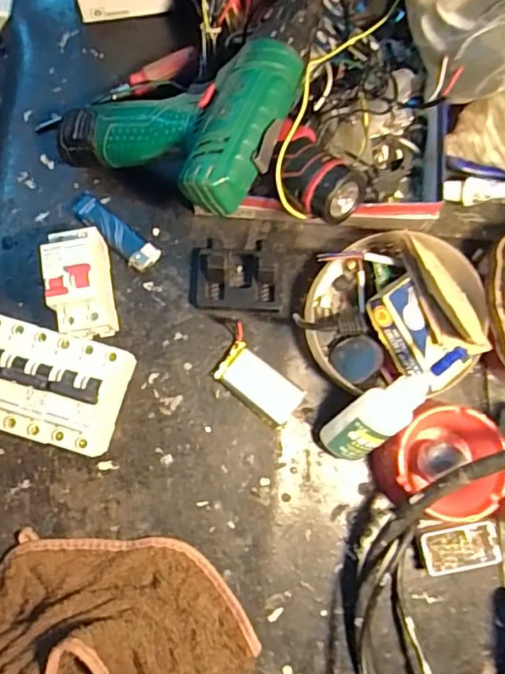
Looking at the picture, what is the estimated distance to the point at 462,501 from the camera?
0.42 meters

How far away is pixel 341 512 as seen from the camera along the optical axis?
17.48 inches

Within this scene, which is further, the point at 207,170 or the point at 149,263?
the point at 149,263

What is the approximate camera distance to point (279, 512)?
440mm

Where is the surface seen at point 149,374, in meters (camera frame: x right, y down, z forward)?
(-0.082, 0.029, 0.449)

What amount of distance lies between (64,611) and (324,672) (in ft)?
0.63

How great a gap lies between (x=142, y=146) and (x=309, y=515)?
0.31 m

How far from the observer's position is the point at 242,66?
38.6 cm

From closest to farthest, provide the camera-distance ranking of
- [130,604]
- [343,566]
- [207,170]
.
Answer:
[207,170] < [130,604] < [343,566]

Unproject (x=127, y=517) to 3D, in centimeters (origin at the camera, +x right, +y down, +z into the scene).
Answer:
(-9.5, 13.6, 43.1)

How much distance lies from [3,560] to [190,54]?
429 mm

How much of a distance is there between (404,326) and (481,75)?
184 millimetres

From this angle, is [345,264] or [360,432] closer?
[360,432]

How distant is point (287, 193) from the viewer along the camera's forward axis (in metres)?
0.40

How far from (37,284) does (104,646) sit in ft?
0.89

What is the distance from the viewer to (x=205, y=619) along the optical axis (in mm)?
410

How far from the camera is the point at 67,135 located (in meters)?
0.44

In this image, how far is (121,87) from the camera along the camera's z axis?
47.4cm

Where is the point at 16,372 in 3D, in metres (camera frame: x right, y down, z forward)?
(-0.159, 0.024, 0.374)

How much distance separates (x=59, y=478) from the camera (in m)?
0.43

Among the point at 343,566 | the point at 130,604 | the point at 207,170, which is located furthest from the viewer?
the point at 343,566

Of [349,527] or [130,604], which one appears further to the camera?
[349,527]

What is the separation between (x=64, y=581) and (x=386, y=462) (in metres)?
0.25
